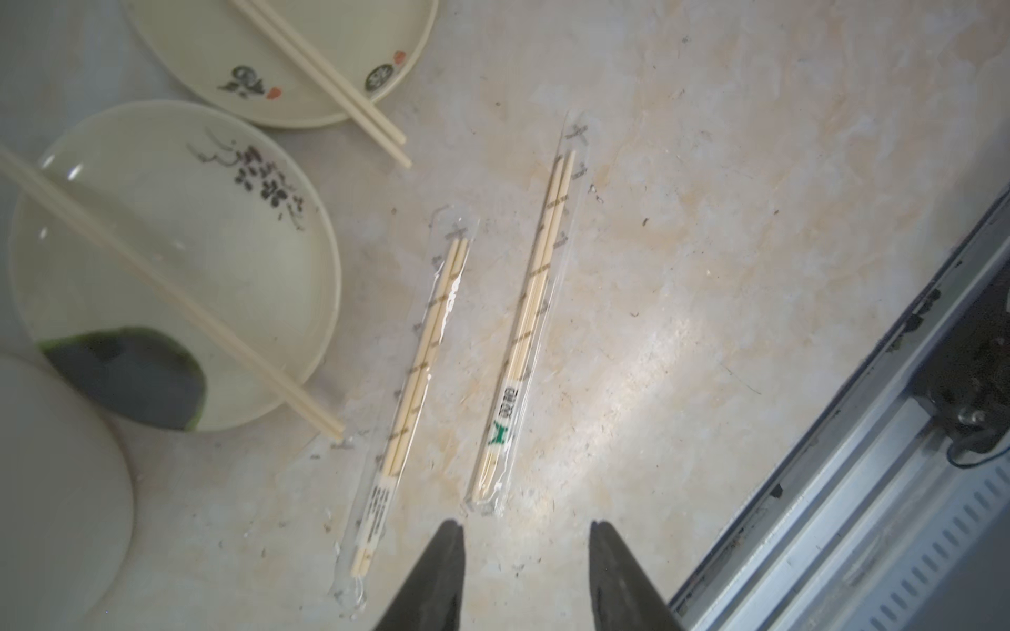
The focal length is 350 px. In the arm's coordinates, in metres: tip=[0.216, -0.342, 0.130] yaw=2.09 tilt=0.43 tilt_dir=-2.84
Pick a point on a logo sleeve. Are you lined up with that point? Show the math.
Logo sleeve: pixel (503, 417)
Spot straight below the gripper: (497, 415)
Gap right in the picture ~ 0.004 m
Gap up in the picture ~ -0.001 m
Picture right, in the arm's axes = (cos(yaw), sin(yaw)) = (cos(2.09), sin(2.09)) = (-0.496, 0.868)
Picture up, in the arm's axes = (-sin(yaw), cos(yaw)) = (-0.868, -0.496)
Move = gap right * picture right + gap up * picture up = 0.004 * (-0.496, 0.868) + (-0.001) * (-0.868, -0.496) = (-0.001, 0.004) m
Goal = tip + move = (0.216, -0.342) + (-0.001, 0.004) = (0.215, -0.338) m
Distance to move = sqrt((-0.001)**2 + 0.004**2) = 0.004 m
Lined up (within 0.02 m)? 0.004 < 0.02, so yes
